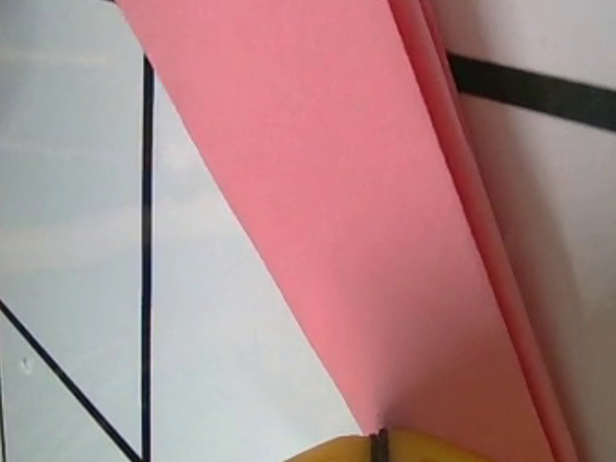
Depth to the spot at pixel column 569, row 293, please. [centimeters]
7.2 centimeters

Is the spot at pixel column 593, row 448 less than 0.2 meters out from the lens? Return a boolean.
True

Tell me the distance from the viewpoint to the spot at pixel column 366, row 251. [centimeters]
8.7 centimeters

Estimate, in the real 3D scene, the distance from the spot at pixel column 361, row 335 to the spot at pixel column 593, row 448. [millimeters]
31 millimeters

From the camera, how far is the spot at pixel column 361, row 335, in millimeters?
92 millimeters

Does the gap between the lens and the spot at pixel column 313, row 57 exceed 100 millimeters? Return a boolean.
False

